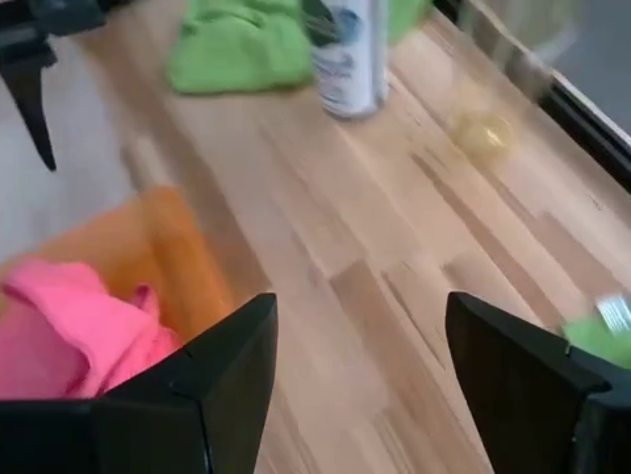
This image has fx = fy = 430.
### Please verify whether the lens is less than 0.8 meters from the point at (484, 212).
yes

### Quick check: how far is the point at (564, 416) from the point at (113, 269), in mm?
423 millimeters

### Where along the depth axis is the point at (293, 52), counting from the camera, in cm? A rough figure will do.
47 centimeters

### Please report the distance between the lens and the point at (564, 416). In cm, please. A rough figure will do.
6 centimeters

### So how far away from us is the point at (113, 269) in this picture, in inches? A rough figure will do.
16 inches

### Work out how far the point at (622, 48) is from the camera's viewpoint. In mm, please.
1470 millimeters

